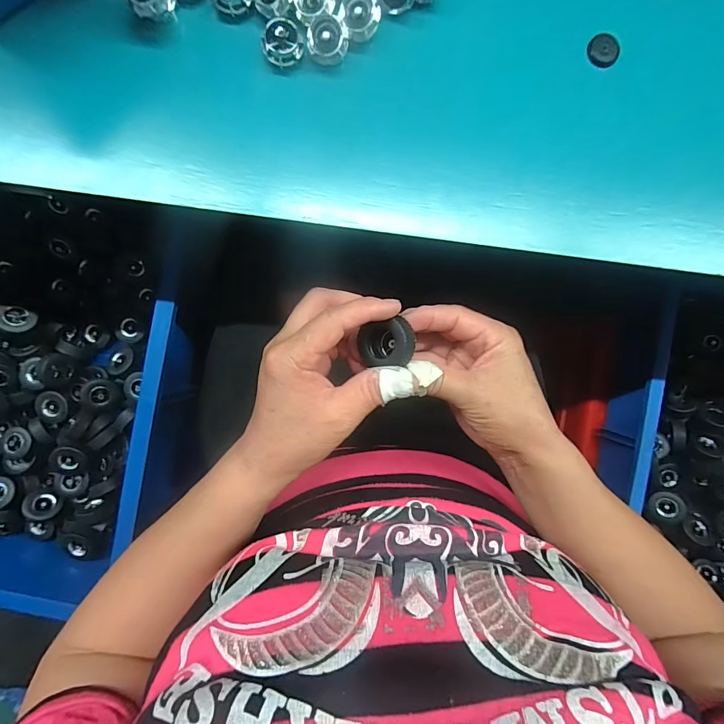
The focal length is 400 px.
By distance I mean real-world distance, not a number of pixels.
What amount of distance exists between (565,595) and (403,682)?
0.100m

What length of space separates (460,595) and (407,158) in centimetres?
26.3

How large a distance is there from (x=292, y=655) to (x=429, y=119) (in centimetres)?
31.6

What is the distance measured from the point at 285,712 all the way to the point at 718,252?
37.0cm

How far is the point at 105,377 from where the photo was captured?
0.461 metres

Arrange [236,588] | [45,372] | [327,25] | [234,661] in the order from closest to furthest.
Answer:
[234,661] → [236,588] → [327,25] → [45,372]

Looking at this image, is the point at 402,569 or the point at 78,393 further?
the point at 78,393

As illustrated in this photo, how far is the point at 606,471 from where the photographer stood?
1.736 ft

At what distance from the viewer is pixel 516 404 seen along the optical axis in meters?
0.257

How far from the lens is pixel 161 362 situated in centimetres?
37.6

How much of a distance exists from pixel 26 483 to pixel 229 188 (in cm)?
44.1

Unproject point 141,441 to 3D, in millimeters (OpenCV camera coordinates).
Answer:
(-210, 76, 377)

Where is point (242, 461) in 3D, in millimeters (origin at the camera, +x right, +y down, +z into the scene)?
(-76, 63, 253)

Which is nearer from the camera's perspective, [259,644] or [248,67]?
[259,644]

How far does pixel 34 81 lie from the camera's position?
0.257 metres

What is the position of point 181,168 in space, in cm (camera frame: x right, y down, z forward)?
(-11.4, -12.2, 25.0)

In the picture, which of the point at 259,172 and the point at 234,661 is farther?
the point at 259,172

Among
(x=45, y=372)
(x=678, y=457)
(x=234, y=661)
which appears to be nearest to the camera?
(x=234, y=661)

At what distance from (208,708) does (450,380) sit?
20.5cm

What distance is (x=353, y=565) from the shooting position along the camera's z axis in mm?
225

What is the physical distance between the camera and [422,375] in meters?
0.265

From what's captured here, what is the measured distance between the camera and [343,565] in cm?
22.5

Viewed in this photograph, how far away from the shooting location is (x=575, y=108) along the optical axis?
27.2cm
